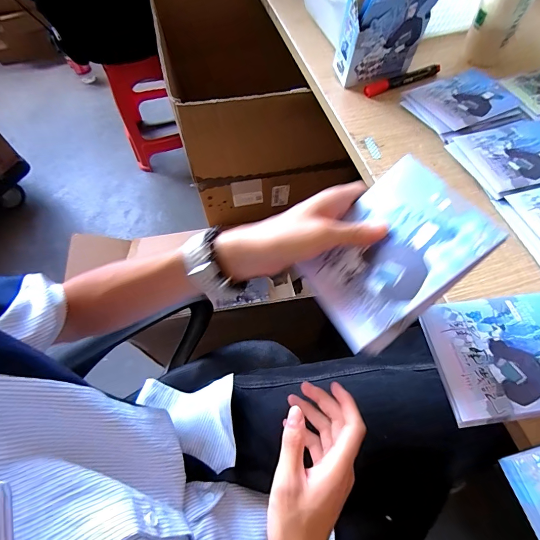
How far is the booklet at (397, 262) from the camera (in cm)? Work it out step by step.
Edges: (325, 314), (459, 194)
True size ≈ 16.0 cm
Apparent size = sqrt((459 - 325)^2 + (314 - 194)^2) = 180 px
Focal length ≈ 340 px
Distance from the camera = focal length * true size / apparent size = 340 * 16.0 / 180 = 30.2 cm
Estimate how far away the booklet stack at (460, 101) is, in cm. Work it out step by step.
Edges: (400, 101), (519, 105)
True size ≈ 18.7 cm
Apparent size = sqrt((519 - 400)^2 + (105 - 101)^2) = 119 px
Distance from the camera = focal length * true size / apparent size = 340 * 18.7 / 119 = 53.4 cm
